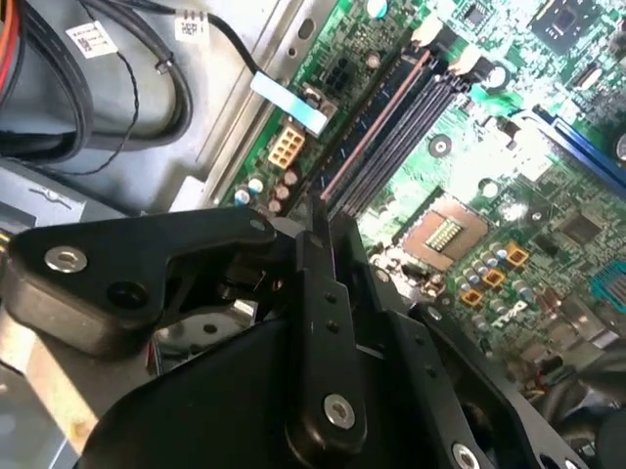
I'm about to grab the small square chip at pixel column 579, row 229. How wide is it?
~0.5 in
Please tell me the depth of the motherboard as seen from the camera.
~7.7 in
